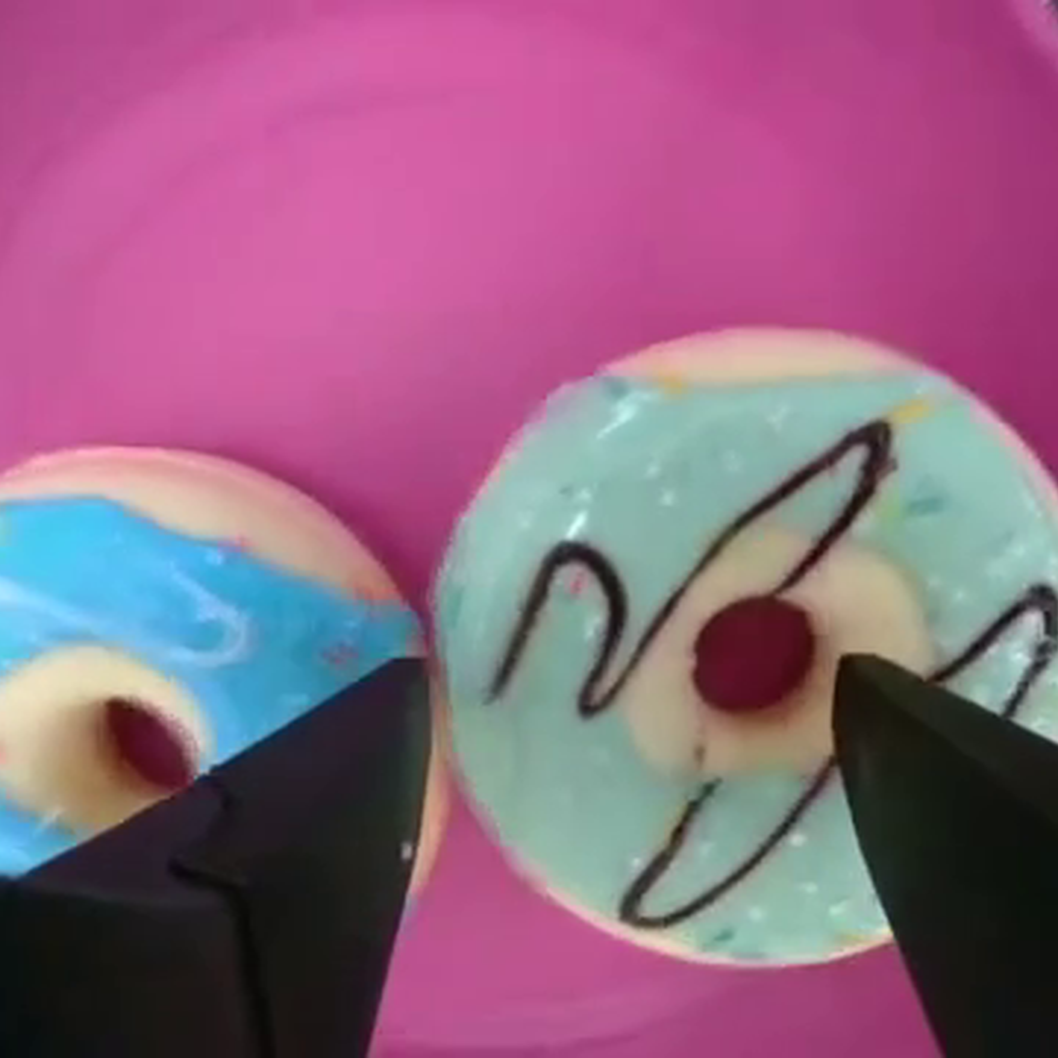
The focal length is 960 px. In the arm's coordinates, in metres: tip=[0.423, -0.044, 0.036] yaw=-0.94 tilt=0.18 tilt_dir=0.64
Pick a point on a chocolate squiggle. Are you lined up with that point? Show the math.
Chocolate squiggle: pixel (880, 448)
Where the gripper would land: (637, 691)
Offset right in the image: about 0.028 m
Offset up in the image: about 0.029 m
Image right, in the arm's axes = (cos(yaw), sin(yaw)) = (cos(-0.94), sin(-0.94)) = (0.590, -0.808)
Image up, in the arm's axes = (-sin(yaw), cos(yaw)) = (0.808, 0.590)
Move = offset right * image right + offset up * image up = 0.028 * (0.590, -0.808) + 0.029 * (0.808, 0.590) = (0.040, -0.006) m
Target = tip + move = (0.423, -0.044) + (0.040, -0.006) = (0.463, -0.050) m
Distance to move = sqrt(0.040^2 + (-0.006)^2) = 0.040 m
Lined up (within 0.02 m)? 0.040 >= 0.02, so no
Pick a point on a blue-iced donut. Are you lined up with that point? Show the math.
Blue-iced donut: pixel (92, 692)
Where the gripper would land: (637, 691)
Offset right in the image: about -0.068 m
Offset up in the image: about -0.001 m
Image right, in the arm's axes = (cos(yaw), sin(yaw)) = (cos(-0.94), sin(-0.94)) = (0.590, -0.808)
Image up, in the arm's axes = (-sin(yaw), cos(yaw)) = (0.808, 0.590)
Move = offset right * image right + offset up * image up = -0.068 * (0.590, -0.808) + (-0.001) * (0.808, 0.590) = (-0.041, 0.054) m
Target = tip + move = (0.423, -0.044) + (-0.041, 0.054) = (0.382, 0.010) m
Distance to move = sqrt((-0.041)^2 + 0.054^2) = 0.068 m
Lined up (within 0.02 m)? 0.068 >= 0.02, so no
